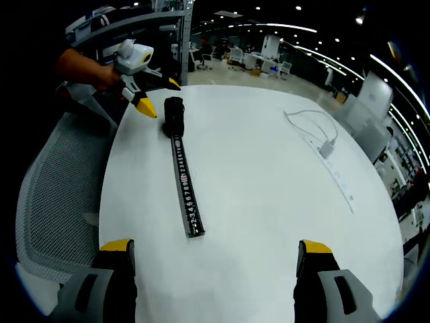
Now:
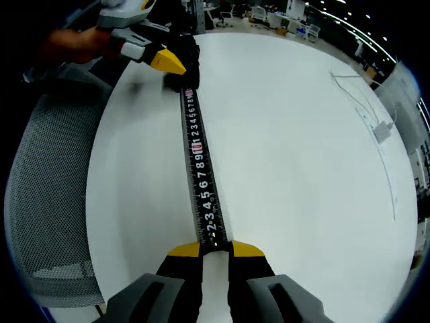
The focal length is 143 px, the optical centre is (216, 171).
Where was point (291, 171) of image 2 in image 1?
[238, 181]
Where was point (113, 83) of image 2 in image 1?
[119, 120]
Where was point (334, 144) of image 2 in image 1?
[275, 164]
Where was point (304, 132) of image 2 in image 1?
[249, 159]
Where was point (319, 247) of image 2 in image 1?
[266, 227]
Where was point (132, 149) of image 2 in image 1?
[140, 168]
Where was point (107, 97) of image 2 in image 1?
[113, 129]
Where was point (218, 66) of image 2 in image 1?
[195, 117]
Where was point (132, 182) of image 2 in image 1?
[140, 188]
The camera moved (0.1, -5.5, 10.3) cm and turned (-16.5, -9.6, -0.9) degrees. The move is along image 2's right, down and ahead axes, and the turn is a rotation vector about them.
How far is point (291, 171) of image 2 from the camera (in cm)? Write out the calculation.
Same point in image 1: (238, 181)
Lens distortion: too large to triangulate
Estimated depth ≈ 14.7 cm
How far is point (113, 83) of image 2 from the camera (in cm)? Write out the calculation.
Same point in image 1: (119, 120)
Lens distortion: too large to triangulate
Estimated depth ≈ 23.9 cm
